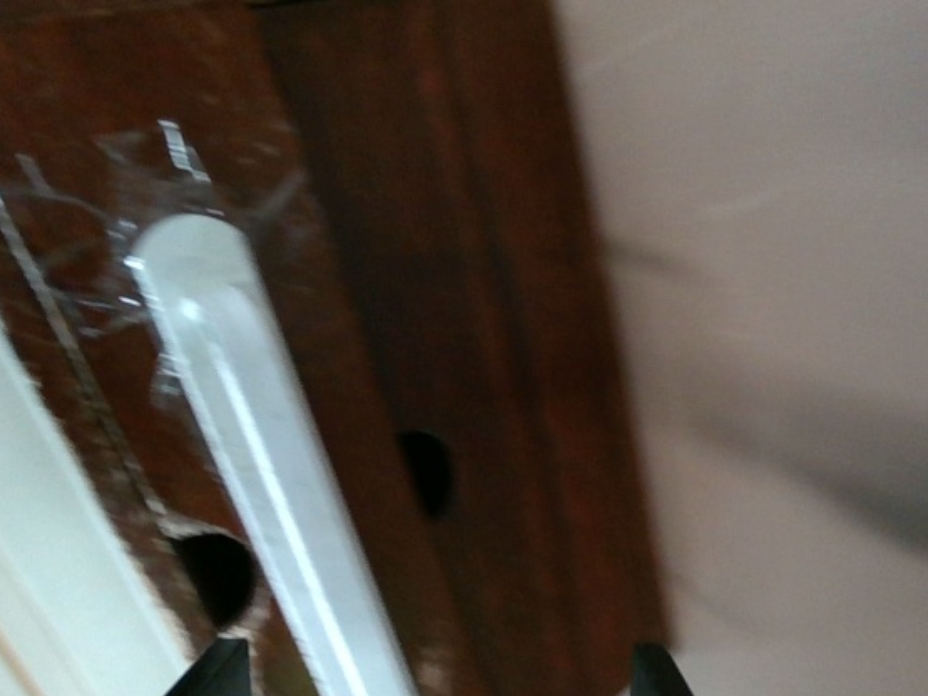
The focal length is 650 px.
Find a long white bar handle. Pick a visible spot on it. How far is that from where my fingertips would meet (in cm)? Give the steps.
Where the fingertips would meet: pixel (434, 618), depth ~ 16.3 cm
Long white bar handle: pixel (268, 487), depth ~ 20.8 cm
Forward = object depth - fingertip depth = 20.8 - 16.3 = 4.5 cm
Right of the fingertips ~ -5.7 cm
Down from the fingertips ~ -2.8 cm
Distance = sqrt(forward**2 + right**2 + down**2) = sqrt(4.5**2 + (-5.7)**2 + (-2.8)**2) = 7.8 cm
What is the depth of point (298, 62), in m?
0.190
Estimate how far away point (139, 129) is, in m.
0.173
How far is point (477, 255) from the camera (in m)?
0.239
